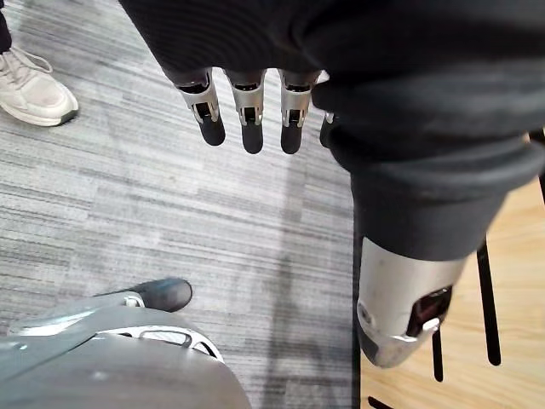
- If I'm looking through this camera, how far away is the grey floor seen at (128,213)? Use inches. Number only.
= 22.1
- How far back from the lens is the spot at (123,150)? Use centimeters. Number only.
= 59.4
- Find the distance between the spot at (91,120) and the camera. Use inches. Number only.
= 23.2
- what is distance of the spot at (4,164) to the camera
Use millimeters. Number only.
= 519
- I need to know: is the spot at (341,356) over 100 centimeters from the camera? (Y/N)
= N
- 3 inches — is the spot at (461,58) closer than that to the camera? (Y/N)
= Y
